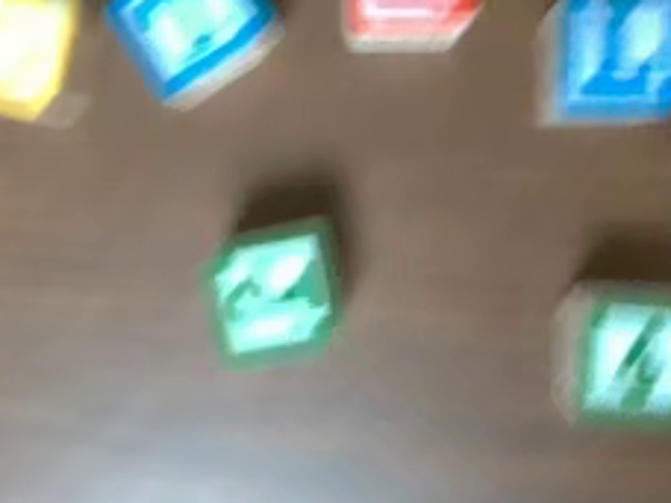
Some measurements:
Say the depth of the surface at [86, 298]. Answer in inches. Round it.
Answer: 11
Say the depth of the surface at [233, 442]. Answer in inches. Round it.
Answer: 11
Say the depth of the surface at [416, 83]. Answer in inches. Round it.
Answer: 11
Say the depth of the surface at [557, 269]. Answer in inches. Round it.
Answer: 11
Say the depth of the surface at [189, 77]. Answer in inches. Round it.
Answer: 10
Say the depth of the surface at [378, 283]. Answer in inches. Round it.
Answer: 11
